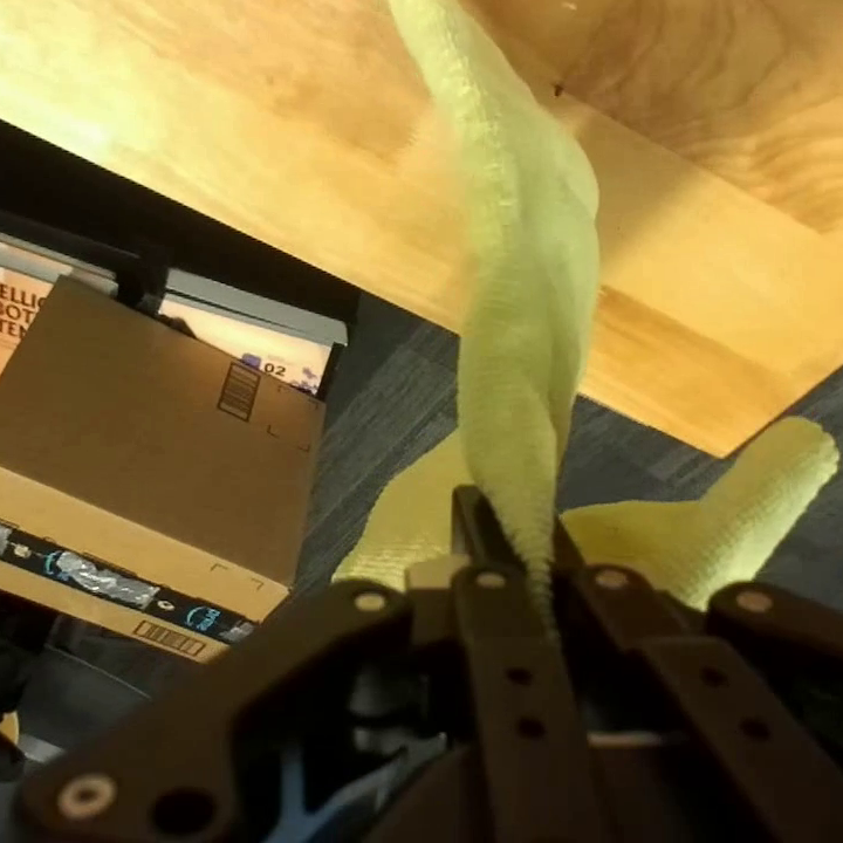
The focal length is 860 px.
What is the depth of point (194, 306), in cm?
95.8
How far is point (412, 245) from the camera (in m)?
0.461
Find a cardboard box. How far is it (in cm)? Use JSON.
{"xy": [137, 460], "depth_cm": 83.9}
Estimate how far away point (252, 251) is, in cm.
101.0
